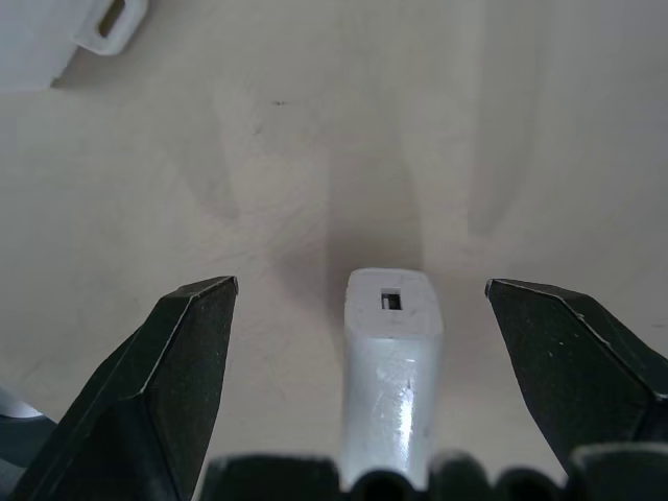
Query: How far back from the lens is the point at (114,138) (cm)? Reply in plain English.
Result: Depth: 10.8 centimeters.
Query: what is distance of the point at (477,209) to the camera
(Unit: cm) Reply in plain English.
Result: It's 10.9 centimeters away.
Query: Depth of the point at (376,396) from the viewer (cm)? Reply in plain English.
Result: About 9.1 centimeters from the camera.
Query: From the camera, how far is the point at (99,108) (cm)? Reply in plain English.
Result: Maybe 10.5 centimeters.
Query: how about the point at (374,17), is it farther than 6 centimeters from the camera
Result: yes
